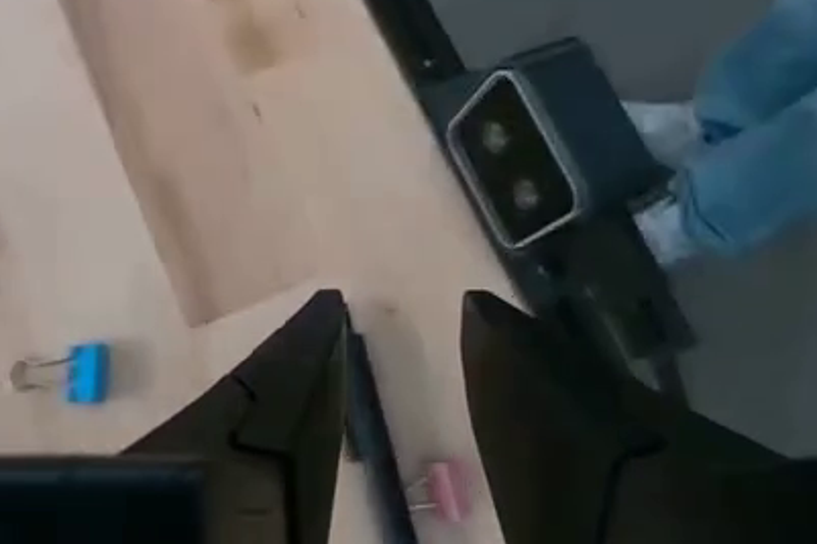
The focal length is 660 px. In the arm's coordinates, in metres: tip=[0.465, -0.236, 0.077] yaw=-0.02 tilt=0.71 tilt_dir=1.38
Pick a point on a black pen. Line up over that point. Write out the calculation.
Black pen: at (365, 422)
Going straight down, the gripper lands at: (350, 378)
Gap right in the picture ~ 0.003 m
Gap up in the picture ~ -0.012 m
Picture right, in the arm's axes = (cos(yaw), sin(yaw)) = (cos(-0.02), sin(-0.02)) = (1.000, -0.020)
Picture up, in the arm's axes = (-sin(yaw), cos(yaw)) = (0.020, 1.000)
Move = gap right * picture right + gap up * picture up = 0.003 * (1.000, -0.020) + (-0.012) * (0.020, 1.000) = (0.003, -0.012) m
Target = tip + move = (0.465, -0.236) + (0.003, -0.012) = (0.468, -0.248) m
Distance to move = sqrt(0.003**2 + (-0.012)**2) = 0.012 m
Lined up already (within 0.02 m)? 0.012 < 0.02, so yes
